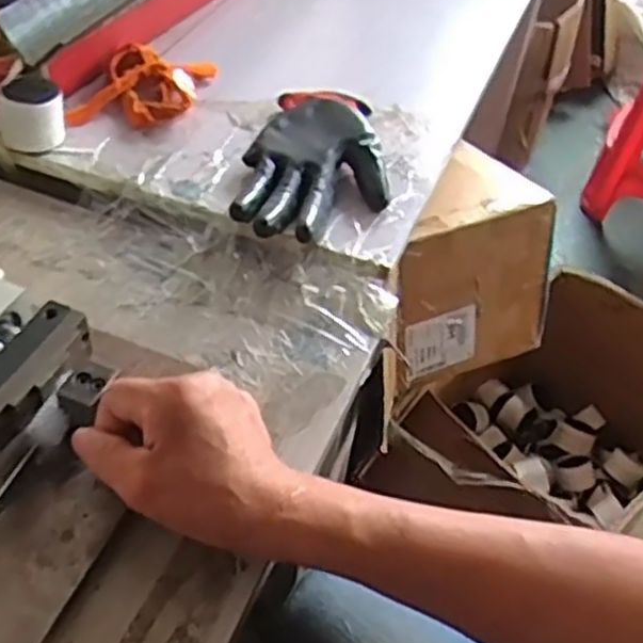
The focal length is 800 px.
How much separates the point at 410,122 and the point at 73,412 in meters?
0.43

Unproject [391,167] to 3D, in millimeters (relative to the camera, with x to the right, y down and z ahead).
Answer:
(61, -133, 694)

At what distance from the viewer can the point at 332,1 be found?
0.95m

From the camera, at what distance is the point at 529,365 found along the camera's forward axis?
132.3 cm

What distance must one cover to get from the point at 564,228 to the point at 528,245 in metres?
1.15

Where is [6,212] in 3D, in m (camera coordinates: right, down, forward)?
(-0.255, -0.088, 0.635)

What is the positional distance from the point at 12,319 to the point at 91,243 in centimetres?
12.4

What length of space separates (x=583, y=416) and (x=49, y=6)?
985mm

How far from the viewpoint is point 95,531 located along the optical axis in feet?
1.43

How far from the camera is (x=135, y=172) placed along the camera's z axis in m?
0.65

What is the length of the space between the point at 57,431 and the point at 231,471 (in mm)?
117

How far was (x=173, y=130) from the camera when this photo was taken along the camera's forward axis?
70.2cm

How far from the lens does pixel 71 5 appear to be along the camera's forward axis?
67.8 cm

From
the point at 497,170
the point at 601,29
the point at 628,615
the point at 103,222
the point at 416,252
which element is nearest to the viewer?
the point at 628,615

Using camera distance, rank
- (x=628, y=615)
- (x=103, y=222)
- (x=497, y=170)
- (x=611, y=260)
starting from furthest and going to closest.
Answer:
(x=611, y=260), (x=497, y=170), (x=103, y=222), (x=628, y=615)

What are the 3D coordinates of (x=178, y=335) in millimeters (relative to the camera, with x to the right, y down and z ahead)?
(-101, 10, 557)

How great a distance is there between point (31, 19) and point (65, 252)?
19.7 cm

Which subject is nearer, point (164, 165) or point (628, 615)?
point (628, 615)

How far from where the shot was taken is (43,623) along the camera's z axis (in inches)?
15.58

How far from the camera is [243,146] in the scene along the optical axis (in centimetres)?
69.1

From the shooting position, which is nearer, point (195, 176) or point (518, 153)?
point (195, 176)

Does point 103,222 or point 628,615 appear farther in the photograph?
point 103,222

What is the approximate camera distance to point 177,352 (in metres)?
0.55
